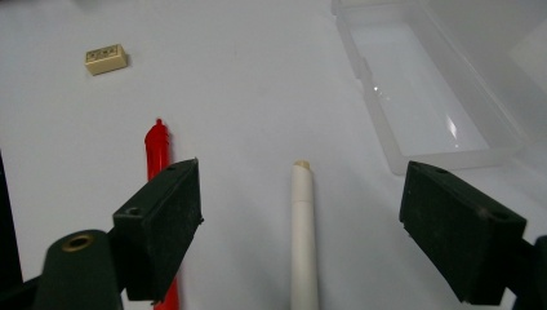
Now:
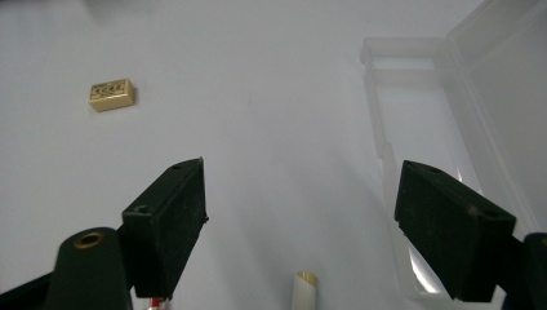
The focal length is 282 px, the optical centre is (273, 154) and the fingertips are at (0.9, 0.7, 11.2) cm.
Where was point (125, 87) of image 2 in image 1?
[118, 50]
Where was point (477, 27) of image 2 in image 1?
out of view
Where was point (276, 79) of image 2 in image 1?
[257, 34]
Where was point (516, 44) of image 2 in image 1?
out of view
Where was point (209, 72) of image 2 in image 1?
[195, 35]
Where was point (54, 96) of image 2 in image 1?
[50, 68]
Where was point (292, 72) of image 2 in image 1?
[271, 28]
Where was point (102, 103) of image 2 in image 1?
[97, 67]
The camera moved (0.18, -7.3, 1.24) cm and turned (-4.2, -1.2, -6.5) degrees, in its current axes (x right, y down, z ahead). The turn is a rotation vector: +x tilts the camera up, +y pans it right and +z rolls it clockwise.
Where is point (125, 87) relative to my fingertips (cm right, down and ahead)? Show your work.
Match in image 1: (118, 50)
Lens distortion: small
Without the rotation = (118, 50) rotated by (4.2, 1.2, 6.5) degrees = (135, 10)
Parallax in y = 10 - 87 = -77 px
Pixels from centre = 10 - 154 = -144 px
Depth = (focal length × move down - pixels from centre × move ahead) / parallax = (282 × (-7.3) - (-144) × 1.24) / (-77) = (-2058.6 - (-178.56)) / (-77) = -1880.04 / (-77) = 24.4 cm
Right of the camera = (x - centre x) × depth / focal length = (125 - 273) × 24.4 / 282 = -12.8 cm
Down from the camera = (y - centre y) × depth / focal length = (87 - 154) × 24.4 / 282 = -5.8 cm
From the fingertips = (right, down, depth) - fingertips = (-12.8, -5.8, 24.4) - (0.9, 0.7, 11.2) = (-13.7, -6.5, 13.2) cm
Between the fingers? no
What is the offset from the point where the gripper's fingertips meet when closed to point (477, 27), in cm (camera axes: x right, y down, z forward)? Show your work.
Match in image 1: out of view, so can't triangulate
Estimated depth ≈ 26.0 cm
Right of the camera ≈ 19.1 cm
Down from the camera ≈ -11.9 cm
From the fingertips = (right, down, depth) - fingertips = (19.1, -11.9, 26.0) - (0.9, 0.7, 11.2) = (18.2, -12.6, 14.8) cm
Between the fingers? no
